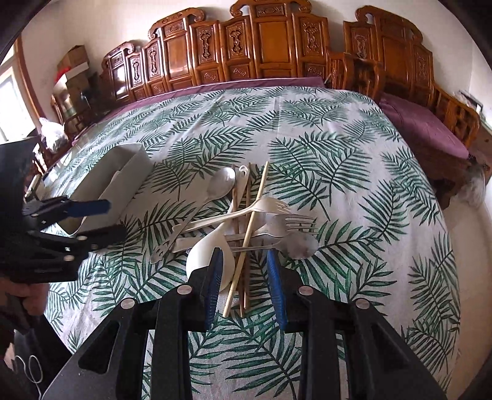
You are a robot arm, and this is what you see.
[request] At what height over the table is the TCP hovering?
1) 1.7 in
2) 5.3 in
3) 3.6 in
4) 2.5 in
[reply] 4) 2.5 in
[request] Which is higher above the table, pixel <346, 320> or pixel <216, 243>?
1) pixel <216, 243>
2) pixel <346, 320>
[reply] 2) pixel <346, 320>
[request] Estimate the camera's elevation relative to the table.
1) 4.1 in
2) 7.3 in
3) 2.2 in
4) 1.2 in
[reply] 2) 7.3 in
